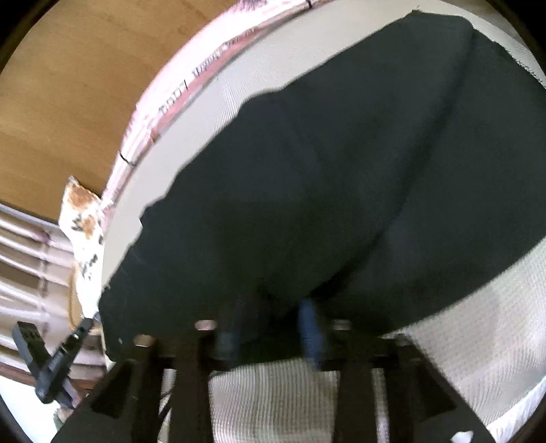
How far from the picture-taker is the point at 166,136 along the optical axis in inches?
15.37

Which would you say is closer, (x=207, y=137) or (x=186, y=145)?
(x=207, y=137)

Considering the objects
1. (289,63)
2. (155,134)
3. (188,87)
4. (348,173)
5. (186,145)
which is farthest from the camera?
(155,134)

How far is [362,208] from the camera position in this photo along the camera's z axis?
0.342 feet

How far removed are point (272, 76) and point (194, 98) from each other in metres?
0.242

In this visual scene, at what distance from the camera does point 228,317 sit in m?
0.086

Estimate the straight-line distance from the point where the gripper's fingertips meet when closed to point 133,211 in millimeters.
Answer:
416

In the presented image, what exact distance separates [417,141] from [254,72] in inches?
10.53

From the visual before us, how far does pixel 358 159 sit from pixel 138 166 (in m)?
0.583

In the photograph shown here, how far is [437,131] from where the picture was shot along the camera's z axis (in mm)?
85

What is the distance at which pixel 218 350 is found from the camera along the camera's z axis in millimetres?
69

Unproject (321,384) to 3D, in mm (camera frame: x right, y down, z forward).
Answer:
(30, 90, 97)

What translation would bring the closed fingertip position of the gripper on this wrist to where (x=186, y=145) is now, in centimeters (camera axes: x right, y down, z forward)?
(-13.6, -17.3, 16.8)

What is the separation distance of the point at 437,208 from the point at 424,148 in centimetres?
3.5

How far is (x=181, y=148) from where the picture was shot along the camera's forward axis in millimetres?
310

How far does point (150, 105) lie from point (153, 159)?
13.2cm

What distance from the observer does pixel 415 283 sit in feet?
0.275

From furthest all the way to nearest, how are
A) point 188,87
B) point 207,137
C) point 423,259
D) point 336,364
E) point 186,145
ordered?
point 188,87 > point 186,145 > point 207,137 > point 423,259 > point 336,364

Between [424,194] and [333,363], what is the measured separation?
0.094 m

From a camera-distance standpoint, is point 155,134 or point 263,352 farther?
point 155,134

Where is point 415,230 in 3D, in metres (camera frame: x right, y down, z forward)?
(0.074, 0.000, 0.090)

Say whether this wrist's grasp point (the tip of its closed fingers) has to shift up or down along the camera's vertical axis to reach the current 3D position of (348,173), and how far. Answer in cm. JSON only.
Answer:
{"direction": "up", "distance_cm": 7.0}

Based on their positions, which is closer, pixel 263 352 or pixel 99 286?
pixel 263 352

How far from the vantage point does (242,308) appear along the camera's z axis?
0.093m

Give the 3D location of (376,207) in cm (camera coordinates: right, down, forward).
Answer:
(5.6, -1.3, 10.1)

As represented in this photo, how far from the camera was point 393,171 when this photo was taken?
9.6 centimetres

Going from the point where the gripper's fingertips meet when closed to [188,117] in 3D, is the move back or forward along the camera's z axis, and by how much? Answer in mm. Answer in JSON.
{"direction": "forward", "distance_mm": 213}
